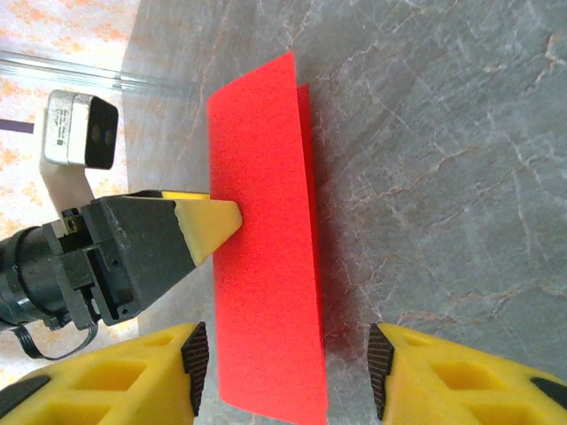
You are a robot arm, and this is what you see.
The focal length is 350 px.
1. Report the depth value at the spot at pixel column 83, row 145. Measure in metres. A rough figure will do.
0.20 metres.
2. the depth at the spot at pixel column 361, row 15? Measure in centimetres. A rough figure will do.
17 centimetres.
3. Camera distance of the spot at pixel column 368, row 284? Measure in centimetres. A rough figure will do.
17 centimetres.
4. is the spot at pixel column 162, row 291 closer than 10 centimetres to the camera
No.
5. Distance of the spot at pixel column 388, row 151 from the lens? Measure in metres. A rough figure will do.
0.15 metres.
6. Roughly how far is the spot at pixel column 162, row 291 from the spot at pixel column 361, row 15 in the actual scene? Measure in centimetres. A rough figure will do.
17 centimetres.
